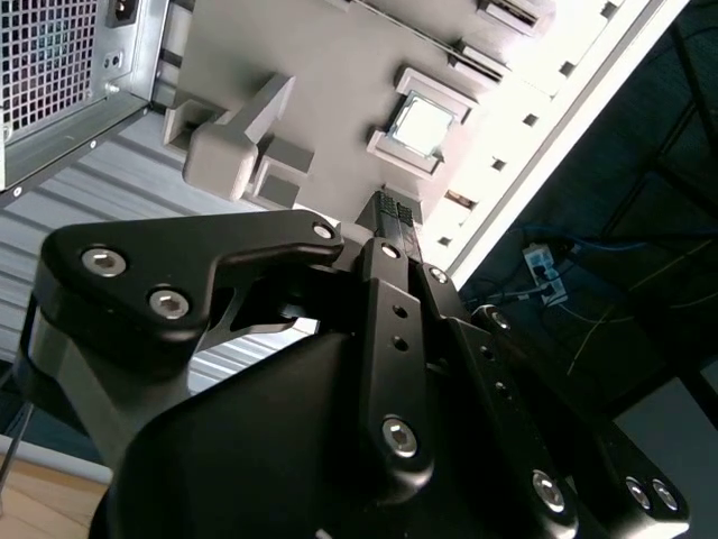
### What distance is the table at (583, 67) from the camera at? I need it in cm.
30.8 cm

### Find the real distance, not the image one, between the point at (149, 61) and the table at (583, 67). I need it in cm.
30.6 cm

### What is the distance between the camera and the point at (657, 253)? I need it in cm.
131.4 cm

